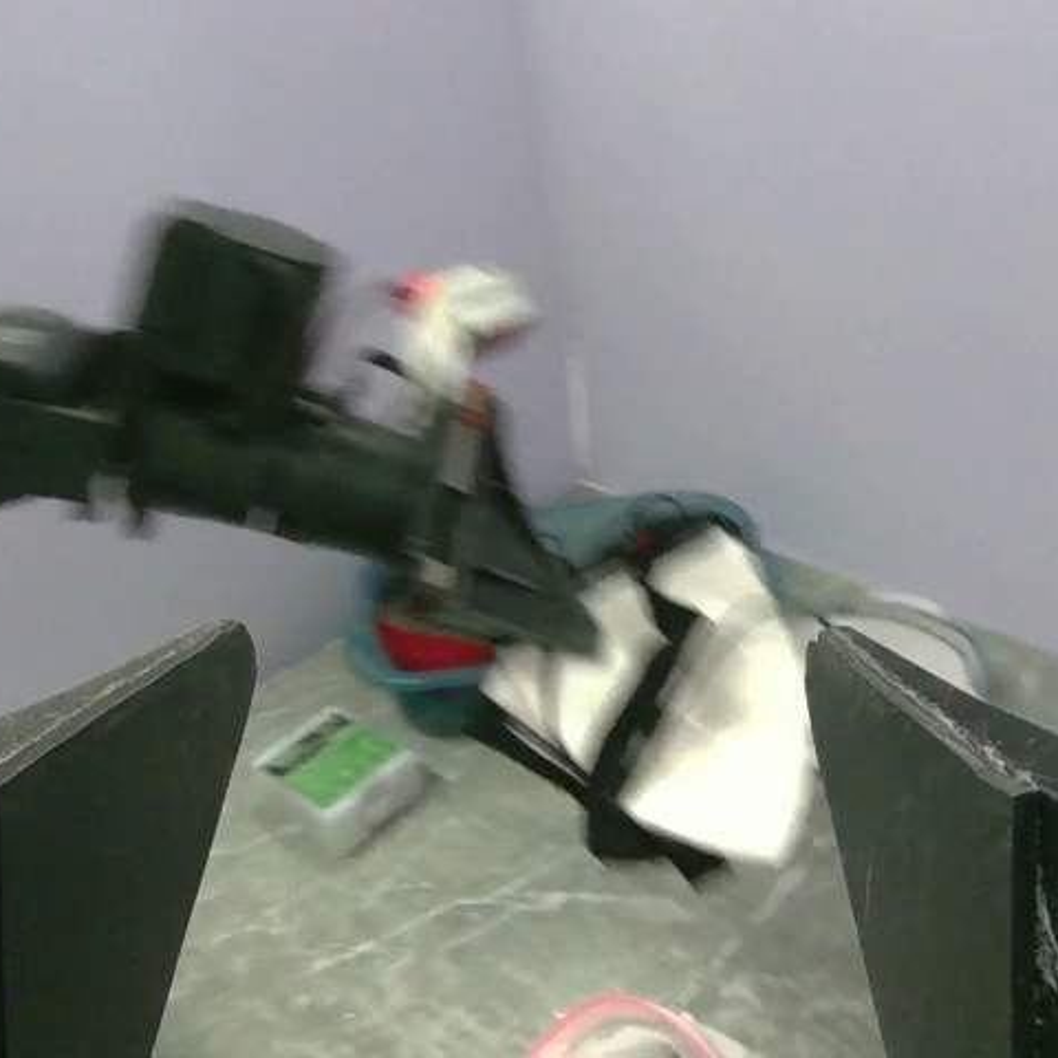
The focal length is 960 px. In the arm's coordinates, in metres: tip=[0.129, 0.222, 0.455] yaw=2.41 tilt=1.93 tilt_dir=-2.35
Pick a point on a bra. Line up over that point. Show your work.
Bra: at (719, 741)
Going straight down, the gripper lands: below the picture
Gap right in the picture ≈ 0.041 m
Gap up in the picture ≈ 0.183 m
Picture right, in the arm's axes = (cos(yaw), sin(yaw)) = (cos(2.41), sin(2.41)) = (-0.744, 0.668)
Picture up, in the arm's axes = (-sin(yaw), cos(yaw)) = (-0.668, -0.744)
Move = gap right · picture right + gap up · picture up = 0.041 · (-0.744, 0.668) + 0.183 · (-0.668, -0.744) = (-0.153, -0.109) m
Target = tip + move = (0.129, 0.222) + (-0.153, -0.109) = (-0.024, 0.113) m
Length of the move = √((-0.153)² + (-0.109)²) = 0.188 m
Lined up before the move (within 0.02 m)? 0.188 ≥ 0.02, so no
